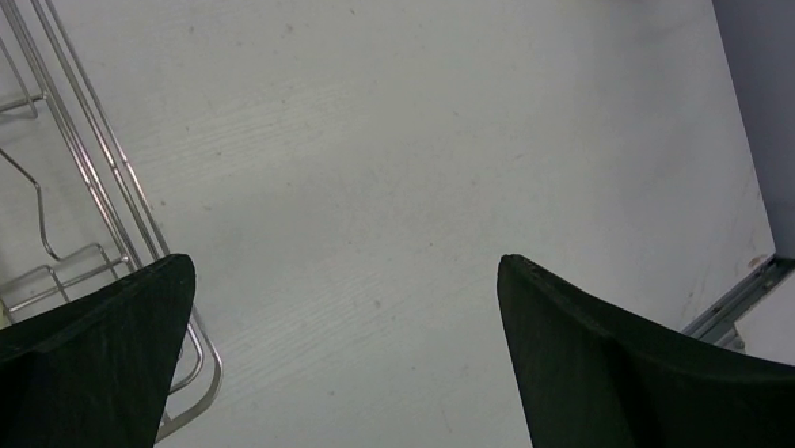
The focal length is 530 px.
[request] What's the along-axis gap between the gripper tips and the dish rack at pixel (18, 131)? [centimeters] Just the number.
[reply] 15.9
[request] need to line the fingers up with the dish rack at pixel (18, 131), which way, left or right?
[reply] left
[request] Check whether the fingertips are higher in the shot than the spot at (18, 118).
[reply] no
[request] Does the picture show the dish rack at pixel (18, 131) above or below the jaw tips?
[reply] above
